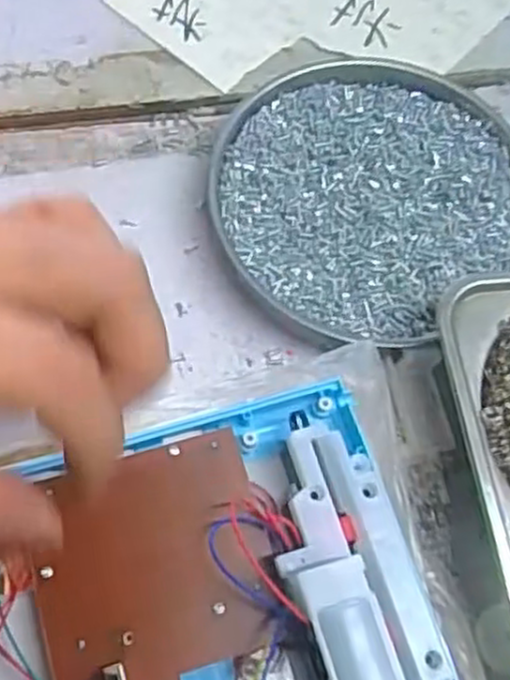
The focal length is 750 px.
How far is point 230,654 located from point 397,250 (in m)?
0.174

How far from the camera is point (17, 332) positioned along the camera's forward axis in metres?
0.173

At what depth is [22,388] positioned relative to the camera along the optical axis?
17.3 cm

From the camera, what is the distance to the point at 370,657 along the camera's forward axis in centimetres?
20.6

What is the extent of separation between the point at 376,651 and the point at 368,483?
50 mm

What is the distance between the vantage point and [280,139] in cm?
33.3

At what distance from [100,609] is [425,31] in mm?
302

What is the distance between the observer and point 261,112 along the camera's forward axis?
331mm

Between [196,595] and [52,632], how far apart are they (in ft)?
0.145

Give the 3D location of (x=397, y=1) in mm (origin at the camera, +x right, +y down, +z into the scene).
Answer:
(71, -170, 376)

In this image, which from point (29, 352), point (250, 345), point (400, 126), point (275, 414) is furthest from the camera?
point (400, 126)

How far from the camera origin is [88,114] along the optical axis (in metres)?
0.341

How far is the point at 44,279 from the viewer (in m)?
0.178

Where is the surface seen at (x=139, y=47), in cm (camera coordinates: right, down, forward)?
(-5.5, -14.0, 35.2)

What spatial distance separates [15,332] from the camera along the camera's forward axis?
172 mm

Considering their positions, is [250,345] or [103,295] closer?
[103,295]

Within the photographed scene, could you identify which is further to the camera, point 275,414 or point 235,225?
point 235,225

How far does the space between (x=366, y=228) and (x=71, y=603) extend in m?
0.190

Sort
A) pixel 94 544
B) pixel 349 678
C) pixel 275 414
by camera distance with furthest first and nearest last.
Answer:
pixel 275 414 → pixel 94 544 → pixel 349 678

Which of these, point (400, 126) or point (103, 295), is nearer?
point (103, 295)

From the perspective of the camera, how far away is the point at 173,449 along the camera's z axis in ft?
0.817

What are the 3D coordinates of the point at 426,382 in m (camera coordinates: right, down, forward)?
(0.069, 0.017, 0.308)

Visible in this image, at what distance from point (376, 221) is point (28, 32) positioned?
187mm
